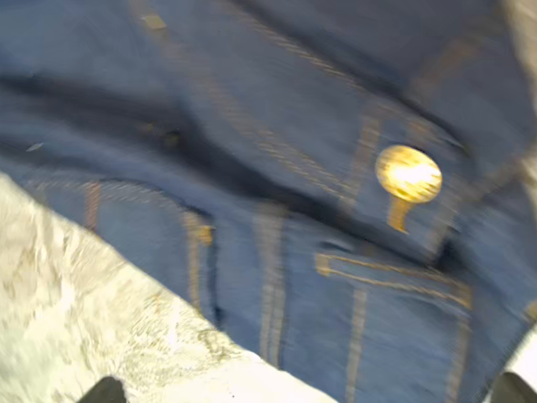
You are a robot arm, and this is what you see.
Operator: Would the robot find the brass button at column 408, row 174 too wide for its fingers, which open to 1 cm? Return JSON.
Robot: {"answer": true}
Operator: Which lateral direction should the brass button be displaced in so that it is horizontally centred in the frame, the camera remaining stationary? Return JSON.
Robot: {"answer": "left"}
